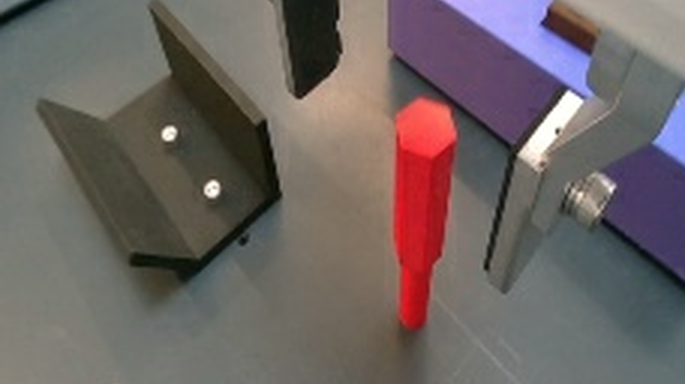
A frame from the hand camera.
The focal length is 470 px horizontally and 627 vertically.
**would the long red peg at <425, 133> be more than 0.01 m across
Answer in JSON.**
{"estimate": true}

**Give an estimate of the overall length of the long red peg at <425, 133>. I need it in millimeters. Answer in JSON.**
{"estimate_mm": 94}

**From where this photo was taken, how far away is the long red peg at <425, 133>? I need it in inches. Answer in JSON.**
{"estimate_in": 6.5}

